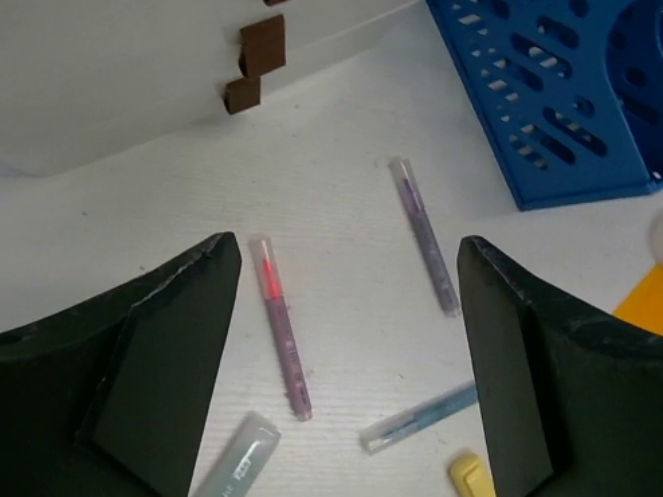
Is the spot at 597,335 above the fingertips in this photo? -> no
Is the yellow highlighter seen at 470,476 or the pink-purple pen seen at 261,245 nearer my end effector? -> pink-purple pen
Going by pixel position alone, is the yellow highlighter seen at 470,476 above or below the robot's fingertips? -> below
